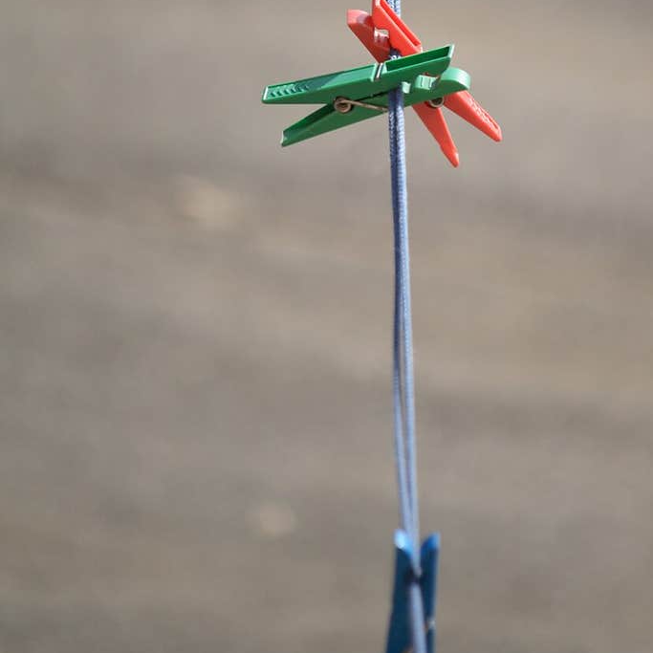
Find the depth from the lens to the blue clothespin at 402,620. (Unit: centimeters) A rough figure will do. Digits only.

76

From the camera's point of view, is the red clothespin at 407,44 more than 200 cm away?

No.

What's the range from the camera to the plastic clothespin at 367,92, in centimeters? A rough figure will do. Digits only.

70

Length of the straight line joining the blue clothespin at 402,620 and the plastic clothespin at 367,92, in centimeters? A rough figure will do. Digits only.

20

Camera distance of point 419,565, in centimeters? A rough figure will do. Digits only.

73

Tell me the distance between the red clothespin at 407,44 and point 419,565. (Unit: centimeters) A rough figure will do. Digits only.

19

